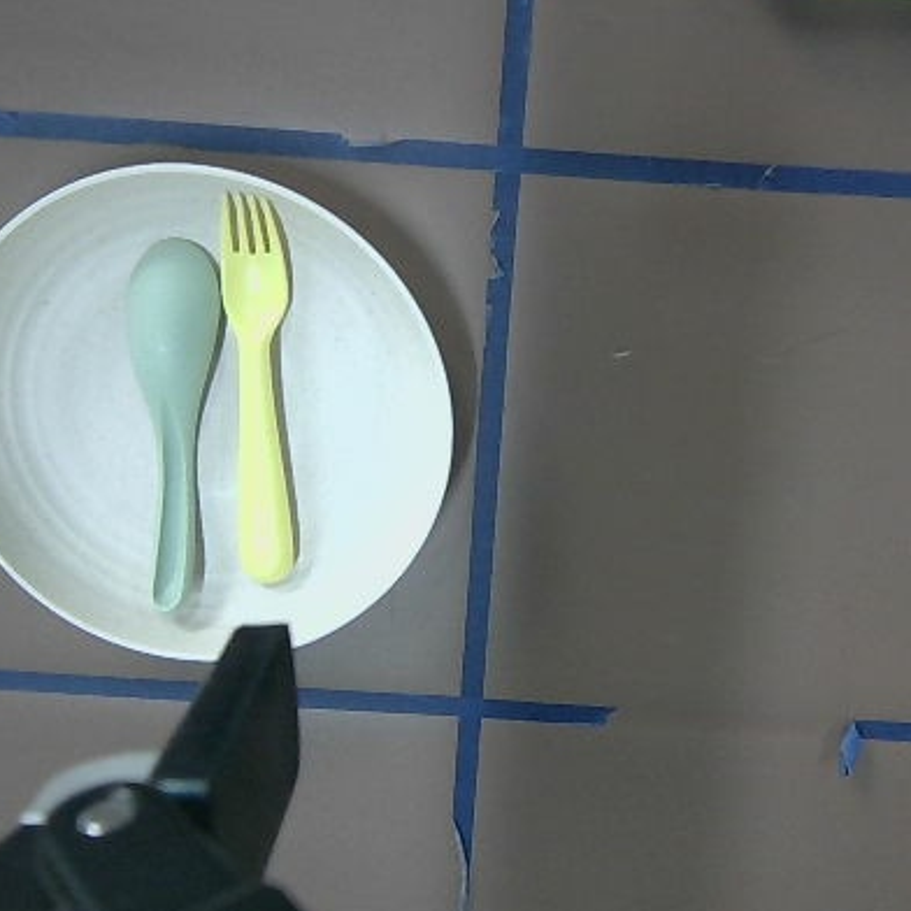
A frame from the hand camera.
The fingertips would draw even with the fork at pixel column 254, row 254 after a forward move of 10.4 inches.
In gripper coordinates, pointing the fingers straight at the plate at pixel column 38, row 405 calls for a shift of 8.5 inches left and 1.0 inches down.
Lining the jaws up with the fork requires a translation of 5.0 inches left and 1.4 inches up.
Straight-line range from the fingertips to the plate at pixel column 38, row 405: 13.6 inches.
